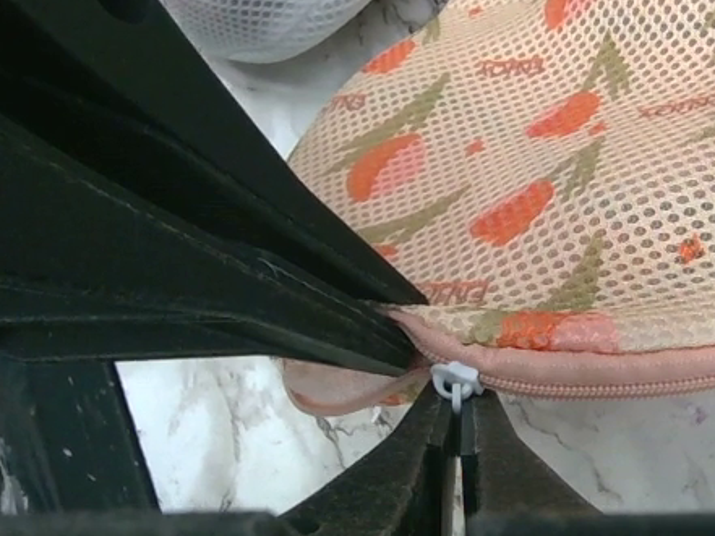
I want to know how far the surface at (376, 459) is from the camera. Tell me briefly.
Looking through the camera, the surface at (376, 459) is about 3.8 inches away.
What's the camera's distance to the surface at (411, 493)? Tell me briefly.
Relative to the camera, the surface at (411, 493) sits at a depth of 3.2 inches.
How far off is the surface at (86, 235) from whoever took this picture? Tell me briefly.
The distance between the lens and the surface at (86, 235) is 3.8 inches.
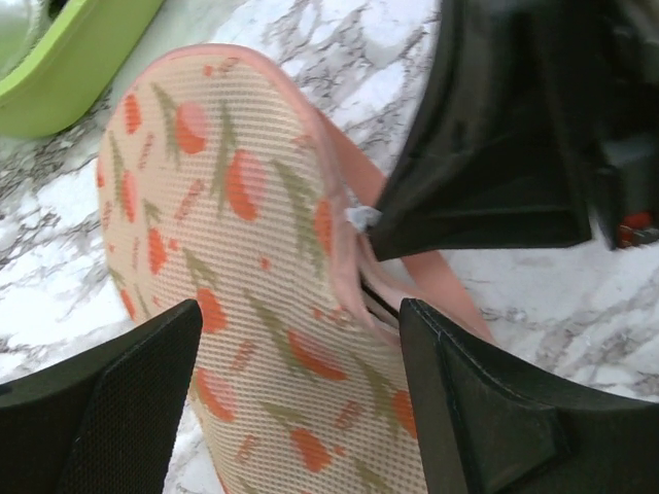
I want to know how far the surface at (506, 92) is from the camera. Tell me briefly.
Looking through the camera, the surface at (506, 92) is about 3.9 inches away.
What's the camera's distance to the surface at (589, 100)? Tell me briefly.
Relative to the camera, the surface at (589, 100) sits at a depth of 3.8 inches.
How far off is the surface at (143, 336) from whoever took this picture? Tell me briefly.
The distance between the lens and the surface at (143, 336) is 4.1 inches.
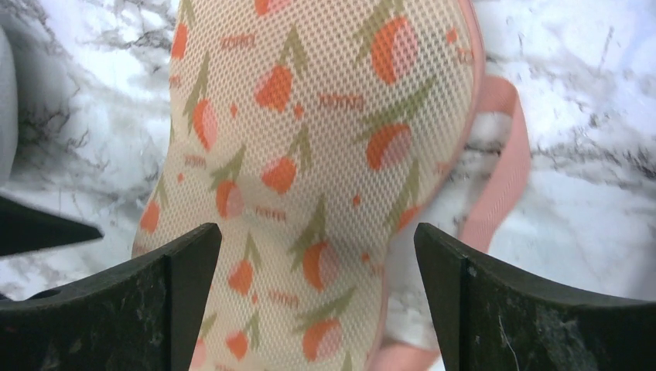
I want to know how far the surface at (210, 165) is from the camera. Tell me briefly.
Looking through the camera, the surface at (210, 165) is about 7.8 inches away.
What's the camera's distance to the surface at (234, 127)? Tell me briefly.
Relative to the camera, the surface at (234, 127) sits at a depth of 7.2 inches.
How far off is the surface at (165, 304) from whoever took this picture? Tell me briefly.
The distance between the lens and the surface at (165, 304) is 3.9 inches.
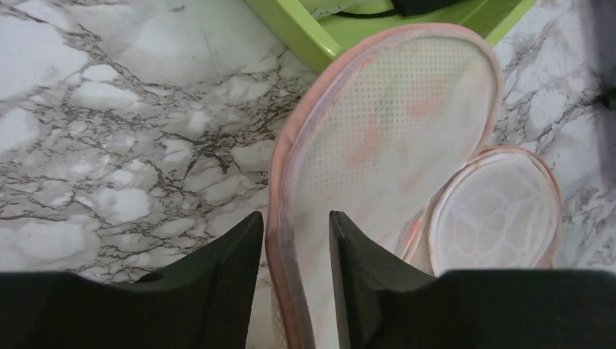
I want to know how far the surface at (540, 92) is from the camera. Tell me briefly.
Looking through the camera, the surface at (540, 92) is about 13.7 inches away.
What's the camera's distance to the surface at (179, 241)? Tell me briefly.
Relative to the camera, the surface at (179, 241) sits at a depth of 8.4 inches.
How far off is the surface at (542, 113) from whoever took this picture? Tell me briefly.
The distance between the lens and the surface at (542, 113) is 13.8 inches.
